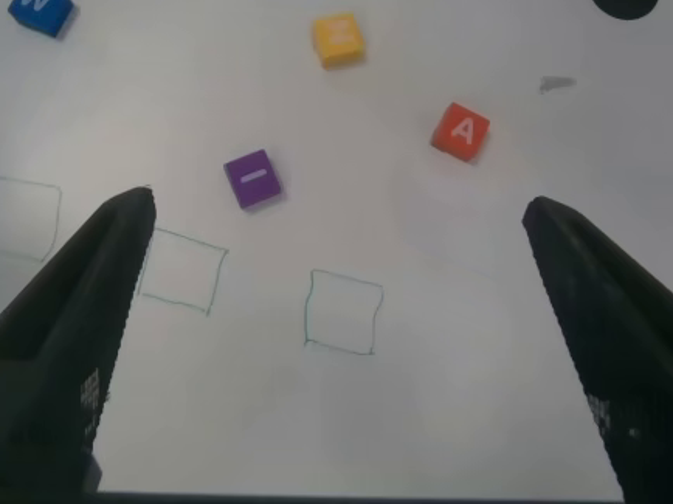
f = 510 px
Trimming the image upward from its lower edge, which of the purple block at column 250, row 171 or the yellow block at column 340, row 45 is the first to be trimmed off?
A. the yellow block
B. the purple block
B
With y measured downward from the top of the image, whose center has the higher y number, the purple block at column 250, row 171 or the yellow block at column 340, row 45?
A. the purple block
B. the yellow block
A
